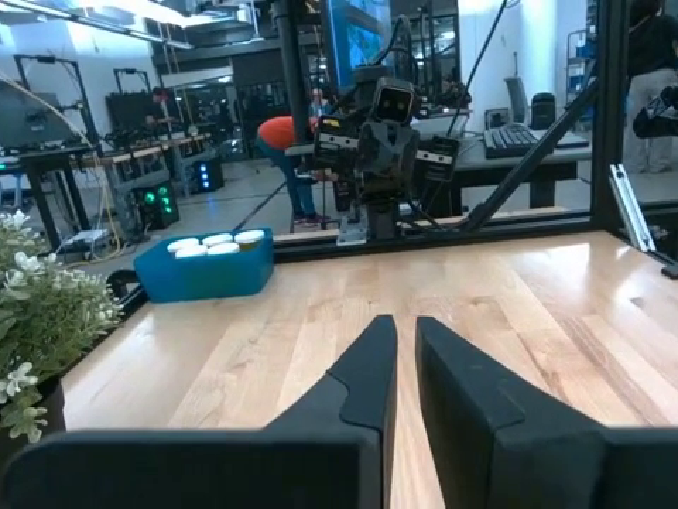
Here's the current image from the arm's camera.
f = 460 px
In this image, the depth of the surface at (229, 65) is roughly 434 cm.
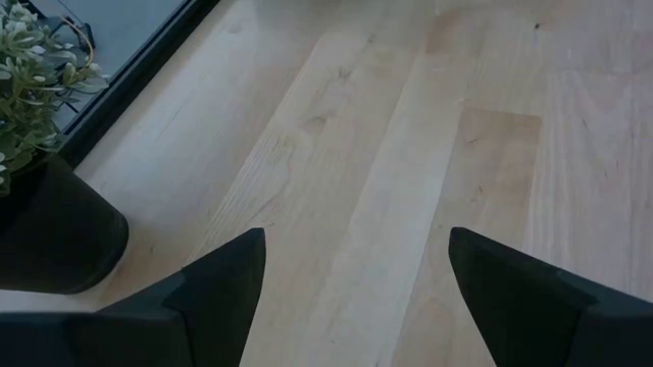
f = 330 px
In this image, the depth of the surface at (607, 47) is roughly 23 cm.
